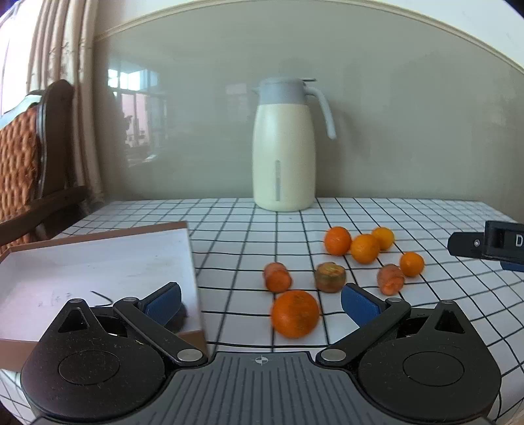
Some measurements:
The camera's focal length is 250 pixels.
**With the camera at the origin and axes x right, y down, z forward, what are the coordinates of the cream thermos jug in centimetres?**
[4.3, -11.1, 45.9]

